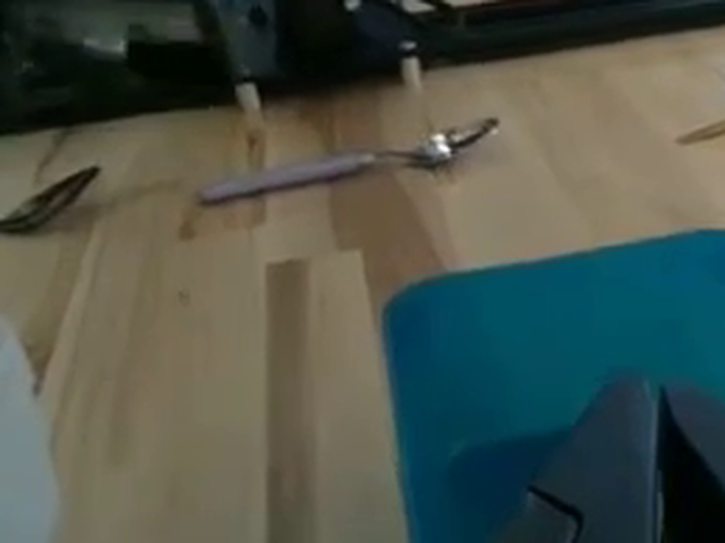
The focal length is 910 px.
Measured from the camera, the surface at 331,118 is 0.59 m away.
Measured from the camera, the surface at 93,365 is 0.41 m away.
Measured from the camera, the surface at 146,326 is 0.43 m away.
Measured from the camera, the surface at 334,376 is 0.37 m away.
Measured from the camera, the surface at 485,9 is 0.69 m away.
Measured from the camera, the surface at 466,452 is 0.31 m away.
